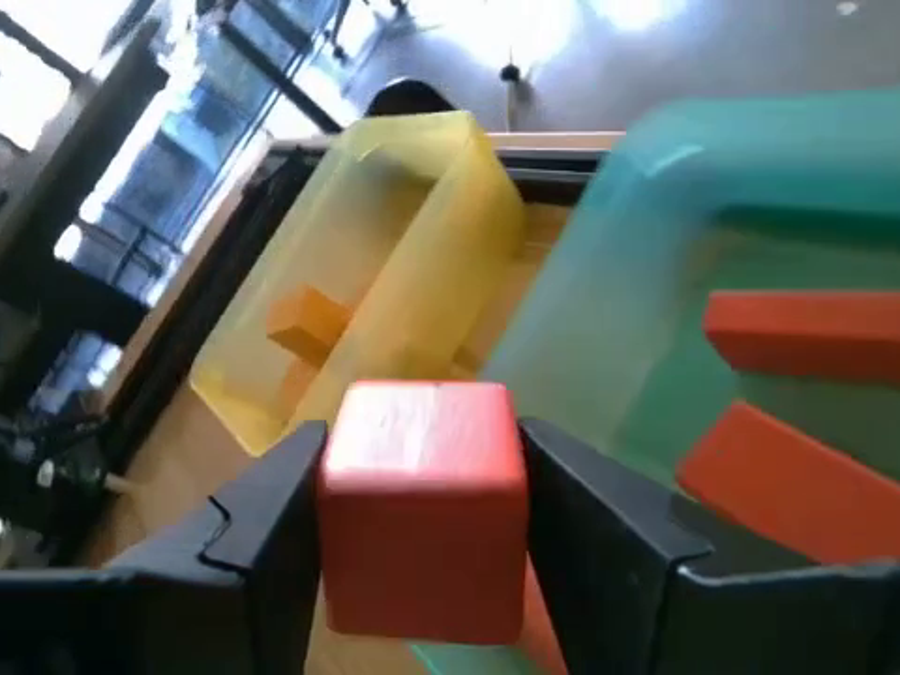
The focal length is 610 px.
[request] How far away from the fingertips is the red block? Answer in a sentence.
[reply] The red block sits 1.0 inches from the gripper's fingertips.
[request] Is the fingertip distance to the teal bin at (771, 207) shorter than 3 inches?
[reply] Nope.
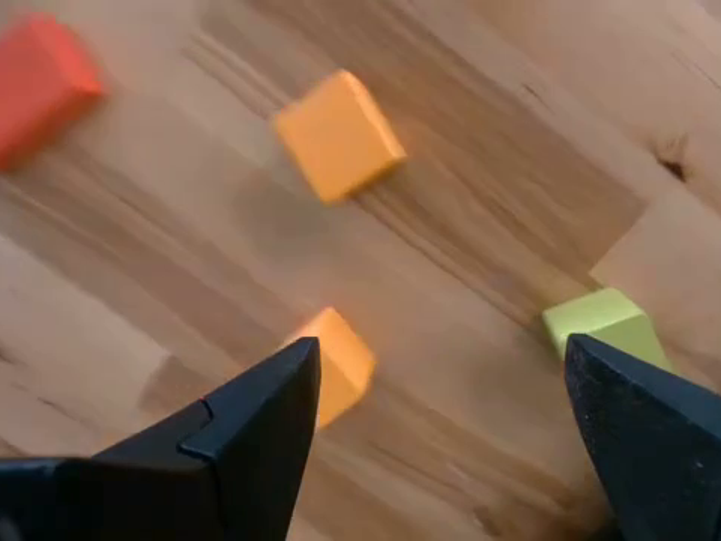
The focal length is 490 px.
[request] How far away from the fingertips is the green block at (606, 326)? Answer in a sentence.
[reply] The green block at (606, 326) sits 2.9 inches from the gripper's fingertips.
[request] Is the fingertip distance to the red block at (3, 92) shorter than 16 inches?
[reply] Yep.
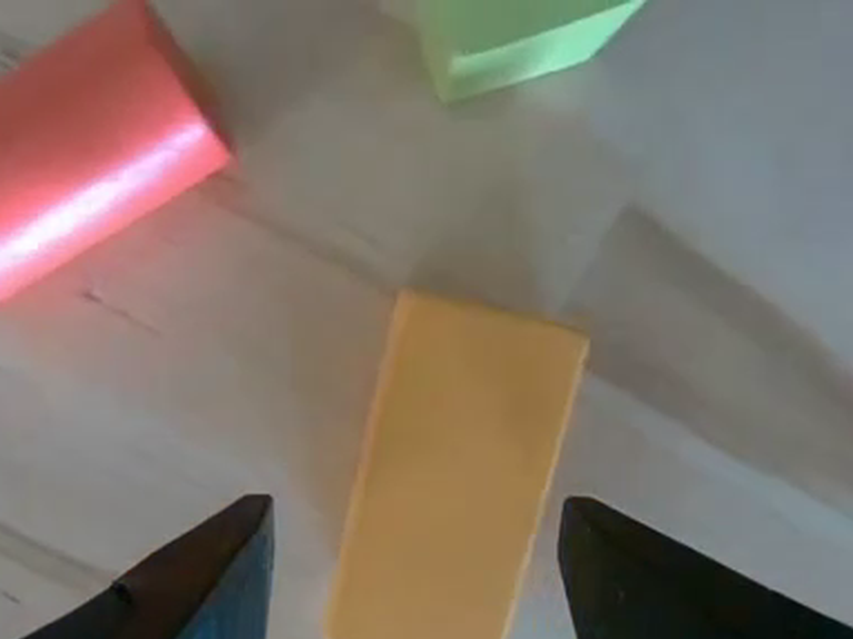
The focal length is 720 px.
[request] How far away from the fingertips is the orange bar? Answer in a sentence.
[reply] The orange bar sits 0.4 inches from the gripper's fingertips.
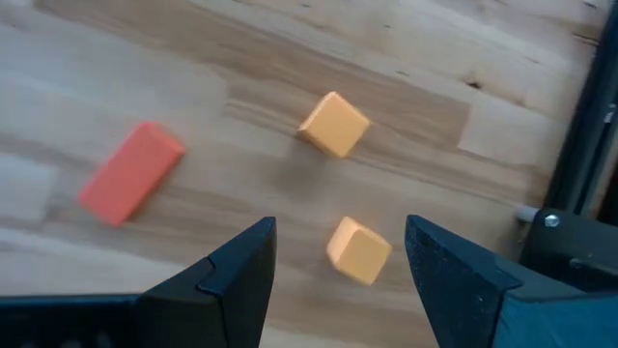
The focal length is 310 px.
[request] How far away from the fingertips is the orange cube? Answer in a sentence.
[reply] The orange cube sits 4.0 inches from the gripper's fingertips.
